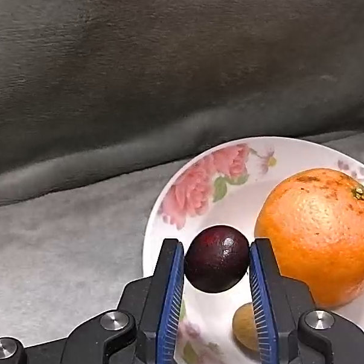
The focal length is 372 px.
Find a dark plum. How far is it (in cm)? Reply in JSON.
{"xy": [217, 258], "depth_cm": 11.2}
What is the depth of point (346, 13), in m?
0.215
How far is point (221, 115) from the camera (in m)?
0.245
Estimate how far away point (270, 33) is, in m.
0.203
